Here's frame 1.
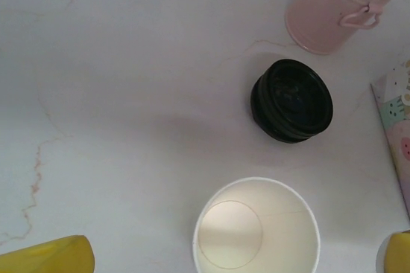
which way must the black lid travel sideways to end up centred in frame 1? left
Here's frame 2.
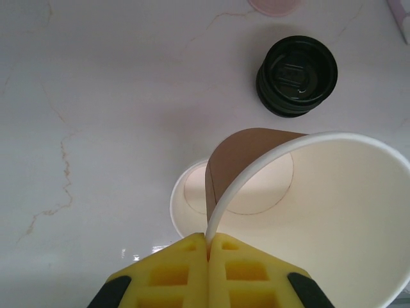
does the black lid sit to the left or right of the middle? right
